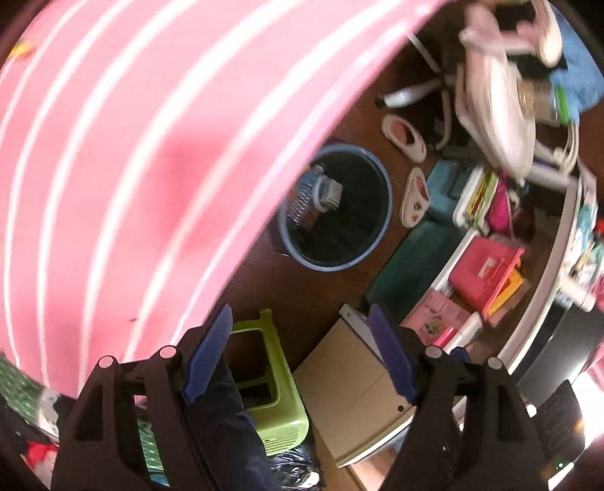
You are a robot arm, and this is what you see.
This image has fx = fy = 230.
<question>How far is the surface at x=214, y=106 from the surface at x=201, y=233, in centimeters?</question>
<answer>11.7</answer>
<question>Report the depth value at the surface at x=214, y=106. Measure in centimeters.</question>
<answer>14.9</answer>
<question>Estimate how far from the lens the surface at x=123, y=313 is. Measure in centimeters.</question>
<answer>18.9</answer>
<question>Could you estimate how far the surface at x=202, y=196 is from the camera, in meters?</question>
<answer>0.185</answer>
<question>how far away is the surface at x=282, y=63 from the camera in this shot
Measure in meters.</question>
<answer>0.156</answer>
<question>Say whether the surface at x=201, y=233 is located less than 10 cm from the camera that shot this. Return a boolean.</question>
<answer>False</answer>
